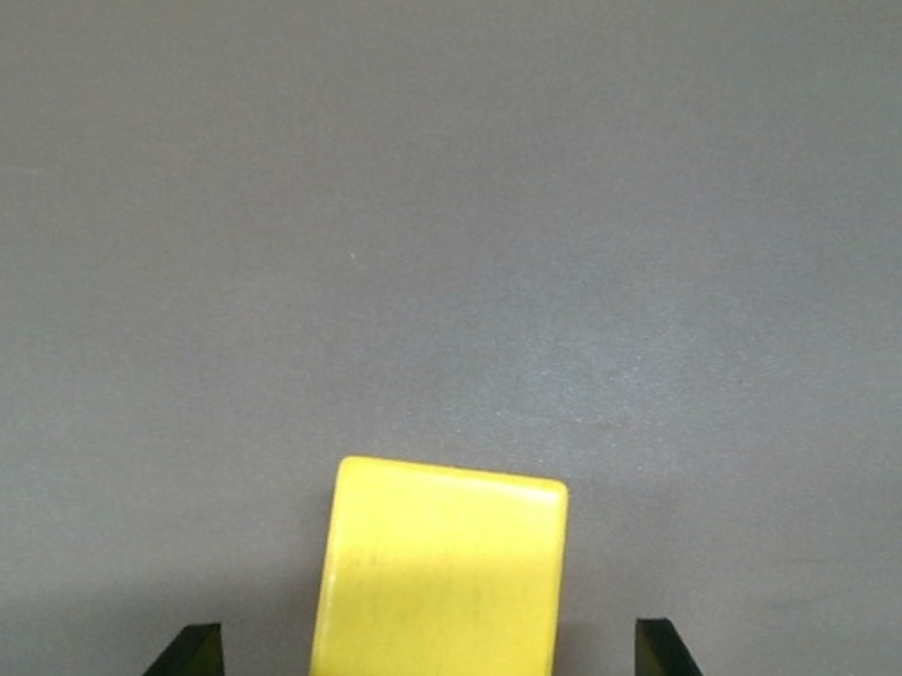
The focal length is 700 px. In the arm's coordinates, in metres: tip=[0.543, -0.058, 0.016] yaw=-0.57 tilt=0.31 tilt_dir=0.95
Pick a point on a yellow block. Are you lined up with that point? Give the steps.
Yellow block: at (445, 557)
Going straight down, the gripper lands at: (430, 635)
Error right in the image ≈ 0.004 m
Error up in the image ≈ 0.019 m
Image right, in the arm's axes = (cos(yaw), sin(yaw)) = (cos(-0.57), sin(-0.57)) = (0.842, -0.540)
Image up, in the arm's axes = (-sin(yaw), cos(yaw)) = (0.540, 0.842)
Move = error right × image right + error up × image up = 0.004 × (0.842, -0.540) + 0.019 × (0.540, 0.842) = (0.014, 0.014) m
Target = tip + move = (0.543, -0.058) + (0.014, 0.014) = (0.557, -0.044) m
Length of the move = √(0.014² + 0.014²) = 0.01980 m
Lined up (within 0.02 m)? 0.01980 < 0.02, so yes
